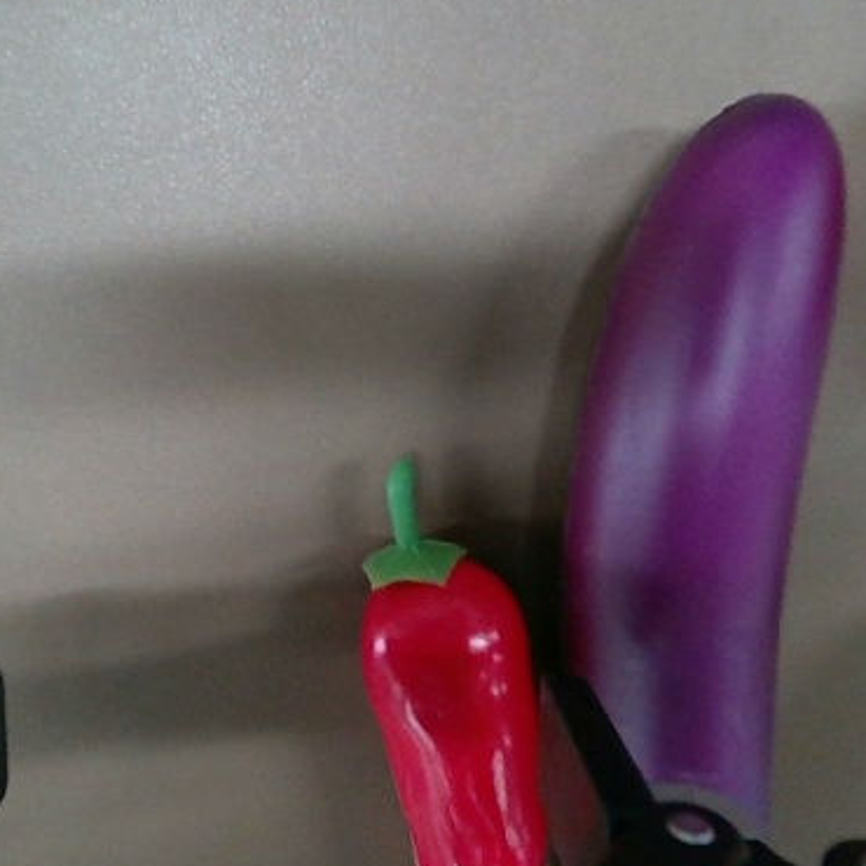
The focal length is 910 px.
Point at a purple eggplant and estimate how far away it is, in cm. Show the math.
Pixel: (708, 368)
Opposite edges: (580, 438), (800, 466)
Apparent size = √((800 - 580)² + (466 - 438)²) = 222 px
Actual size ≈ 3.7 cm
Depth = focal length × actual size / apparent size = 910 × 3.7 / 222 = 15.2 cm
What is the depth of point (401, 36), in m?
0.17
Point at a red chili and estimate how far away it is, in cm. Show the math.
Pixel: (448, 661)
Opposite edges: (370, 693), (532, 670)
Apparent size = √((532 - 370)² + (693 - 670)²) = 164 px
Actual size ≈ 3.1 cm
Depth = focal length × actual size / apparent size = 910 × 3.1 / 164 = 17.2 cm
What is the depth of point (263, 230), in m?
0.18
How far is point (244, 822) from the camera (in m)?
0.20
